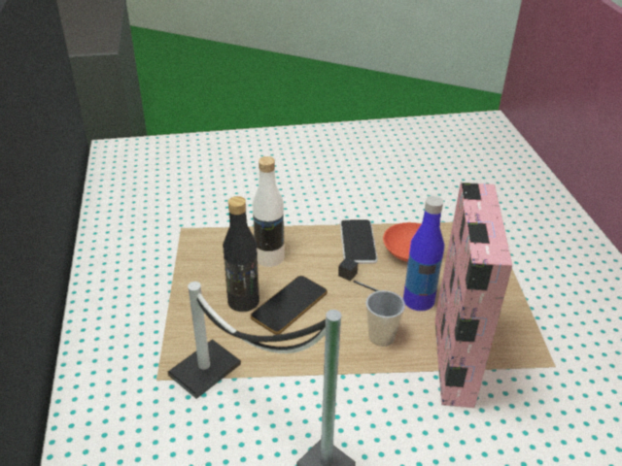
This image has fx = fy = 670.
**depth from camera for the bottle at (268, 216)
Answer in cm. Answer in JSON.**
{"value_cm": 125}

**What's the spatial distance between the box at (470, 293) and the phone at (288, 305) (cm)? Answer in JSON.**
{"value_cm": 41}

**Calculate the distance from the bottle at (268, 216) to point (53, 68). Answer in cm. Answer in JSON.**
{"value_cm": 58}

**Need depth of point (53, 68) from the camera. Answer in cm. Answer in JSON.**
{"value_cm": 140}

